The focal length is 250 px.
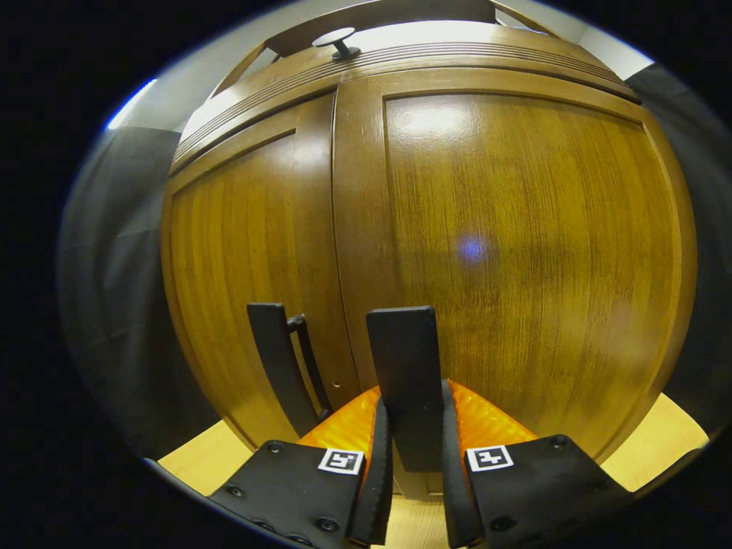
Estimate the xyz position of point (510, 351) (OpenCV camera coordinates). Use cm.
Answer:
(8.1, 5.1, 11.5)

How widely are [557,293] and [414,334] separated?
85 mm

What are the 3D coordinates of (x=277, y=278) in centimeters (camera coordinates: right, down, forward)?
(-6.8, 0.3, 17.7)

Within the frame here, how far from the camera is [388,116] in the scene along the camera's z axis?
12.3cm

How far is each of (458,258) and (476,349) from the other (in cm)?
6.1

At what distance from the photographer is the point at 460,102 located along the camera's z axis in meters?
0.105

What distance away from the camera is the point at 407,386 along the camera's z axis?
10.0cm

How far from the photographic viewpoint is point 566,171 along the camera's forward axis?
0.292 ft

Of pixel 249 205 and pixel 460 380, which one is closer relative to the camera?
pixel 460 380

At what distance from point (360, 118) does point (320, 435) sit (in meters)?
0.196

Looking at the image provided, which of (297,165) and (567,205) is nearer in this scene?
(567,205)

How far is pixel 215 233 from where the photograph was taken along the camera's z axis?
0.643 feet

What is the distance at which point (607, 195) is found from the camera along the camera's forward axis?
0.080 m

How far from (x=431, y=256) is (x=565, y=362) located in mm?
113

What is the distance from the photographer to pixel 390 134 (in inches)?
4.89

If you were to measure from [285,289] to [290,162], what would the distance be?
10.7 cm

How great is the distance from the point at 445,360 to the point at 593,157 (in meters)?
0.172

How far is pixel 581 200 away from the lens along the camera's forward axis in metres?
0.089

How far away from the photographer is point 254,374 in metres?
0.207

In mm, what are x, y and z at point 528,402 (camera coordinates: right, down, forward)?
(102, 97, 112)

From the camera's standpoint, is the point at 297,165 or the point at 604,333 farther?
the point at 297,165
